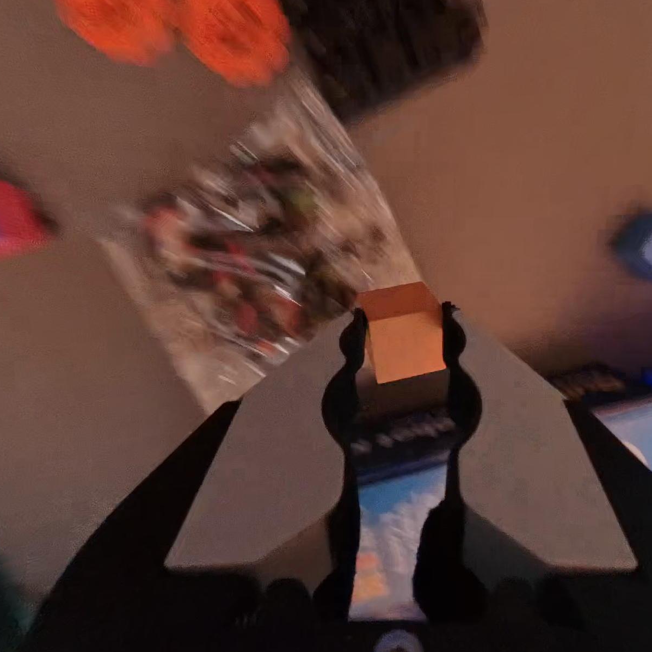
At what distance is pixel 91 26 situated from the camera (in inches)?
7.92

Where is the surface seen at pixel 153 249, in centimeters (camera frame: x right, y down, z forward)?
(-7.5, -3.4, 22.4)

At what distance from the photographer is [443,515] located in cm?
17.5

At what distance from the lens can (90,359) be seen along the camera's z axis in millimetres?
243

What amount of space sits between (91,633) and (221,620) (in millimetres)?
16

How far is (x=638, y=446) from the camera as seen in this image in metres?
0.161

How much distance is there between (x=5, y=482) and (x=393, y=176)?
256 mm

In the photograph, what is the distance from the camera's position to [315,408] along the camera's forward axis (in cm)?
9.1

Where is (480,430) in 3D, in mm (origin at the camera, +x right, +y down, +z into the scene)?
(31, 21, 80)

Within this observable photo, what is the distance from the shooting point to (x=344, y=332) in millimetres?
118

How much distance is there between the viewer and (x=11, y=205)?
0.211 meters

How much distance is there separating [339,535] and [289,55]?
0.202 m

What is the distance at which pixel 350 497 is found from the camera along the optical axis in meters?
0.072

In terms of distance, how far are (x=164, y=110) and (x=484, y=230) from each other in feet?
0.504

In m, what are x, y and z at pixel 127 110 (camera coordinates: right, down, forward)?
(-0.082, -0.093, 0.217)

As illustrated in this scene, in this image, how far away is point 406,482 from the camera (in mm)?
175
